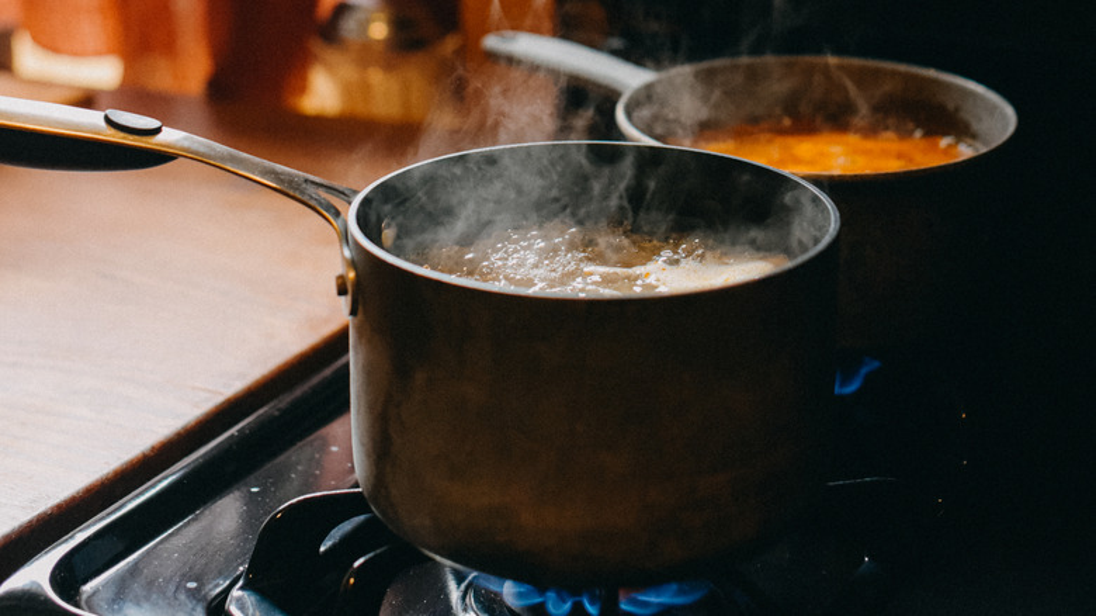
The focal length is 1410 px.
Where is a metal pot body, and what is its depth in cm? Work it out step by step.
Location: (589, 374)
Opposite edges: (353, 383), (829, 357)
Apparent size = √((829 − 353)² + (383 − 357)²) = 477 px
Real size ≈ 17.9 cm
Distance from the camera = focal length × real size ÷ apparent size = 1410 × 17.9 ÷ 477 = 52.9 cm
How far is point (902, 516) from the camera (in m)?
0.66
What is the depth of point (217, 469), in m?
0.72
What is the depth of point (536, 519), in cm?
52.7
